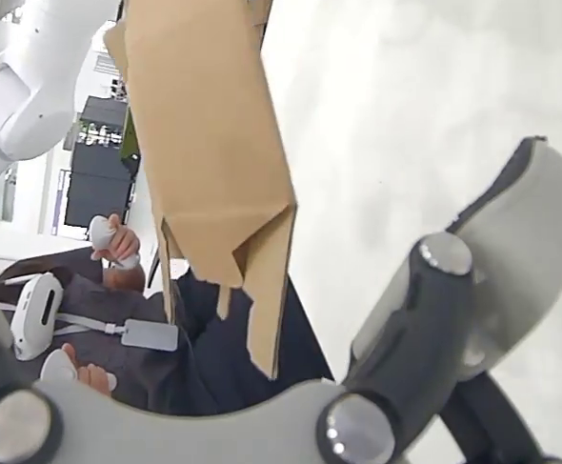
quick q: the carton @ (202,88) under 100 mm from the cam? Yes or no?
No
quick q: the spot at (26,211) under 7700 mm from the cam? Yes or no?
Yes
quick q: the spot at (410,379) under 100 mm from the cam? Yes or no?
Yes
quick q: the spot at (331,283) under 600 mm from the cam? Yes or no?
Yes
quick q: the spot at (74,397) under 49 mm from the cam? Yes or no?
No
quick q: the spot at (407,393) under 40 mm from the cam? Yes or no?
No
At what distance from the camera does the spot at (272,211) appear?
About 173 mm
